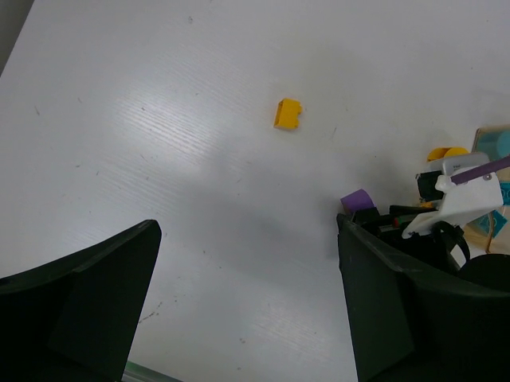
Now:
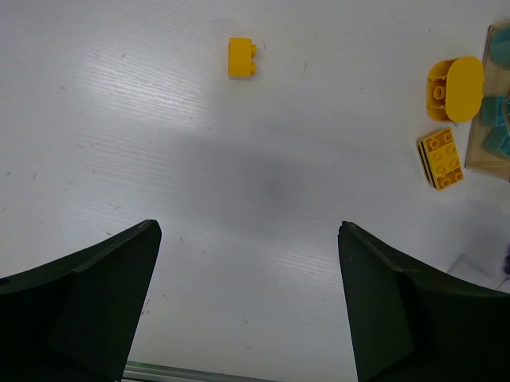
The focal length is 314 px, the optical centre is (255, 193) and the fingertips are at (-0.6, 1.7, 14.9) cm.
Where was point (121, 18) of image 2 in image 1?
[202, 67]
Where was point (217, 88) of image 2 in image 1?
[262, 133]
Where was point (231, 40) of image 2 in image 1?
[284, 100]
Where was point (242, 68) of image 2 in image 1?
[288, 121]
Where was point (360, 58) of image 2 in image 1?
[378, 133]
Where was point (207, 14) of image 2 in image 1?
[268, 78]
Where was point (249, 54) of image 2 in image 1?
[296, 112]
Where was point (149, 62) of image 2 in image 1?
[216, 102]
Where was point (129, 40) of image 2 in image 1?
[204, 85]
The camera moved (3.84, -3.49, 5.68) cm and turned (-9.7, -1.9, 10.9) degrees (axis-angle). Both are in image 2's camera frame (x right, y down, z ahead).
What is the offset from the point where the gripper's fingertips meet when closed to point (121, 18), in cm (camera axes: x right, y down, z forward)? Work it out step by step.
In image 1: (202, 67)
Lens distortion: small
Corrected for the turn = (202, 67) rotated by (9.7, 1.9, -10.9) degrees = (179, 14)
Parallax in x = 179 - 121 = 58 px
Pixels from centre = 179 - 255 = -76 px
Depth = (focal length * move right - pixels from centre * move ahead) / parallax = (314 * 3.84 - (-76) * 5.68) / 58 = (1205.76 - (-431.68)) / 58 = 1637.44 / 58 = 28.2 cm
Right of the camera ≈ -12.2 cm
Down from the camera ≈ -15.9 cm
From the fingertips = (right, down, depth) - fingertips = (-12.2, -15.9, 28.2) - (-0.6, 1.7, 14.9) = (-11.6, -17.6, 13.3) cm
Is that point where the fingertips would close? no
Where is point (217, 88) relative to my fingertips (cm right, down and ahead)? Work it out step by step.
In image 1: (262, 133)
Lens distortion: small
Corrected for the turn = (262, 133) rotated by (9.7, 1.9, -10.9) degrees = (256, 74)
Parallax in x = 256 - 217 = 39 px
Pixels from centre = 256 - 255 = 1 px
Depth = (focal length * move right - pixels from centre * move ahead) / parallax = (314 * 3.84 - 1 * 5.68) / 39 = (1205.76 - 5.68) / 39 = 1200.08 / 39 = 30.8 cm
Right of the camera = (x - centre x) * depth / focal length = (217 - 255) * 30.8 / 314 = -3.7 cm
Down from the camera = (y - centre y) * depth / focal length = (88 - 193) * 30.8 / 314 = -10.3 cm
From the fingertips = (right, down, depth) - fingertips = (-3.7, -10.3, 30.8) - (-0.6, 1.7, 14.9) = (-3.1, -12.0, 15.9) cm
Is that point where the fingertips would close? no
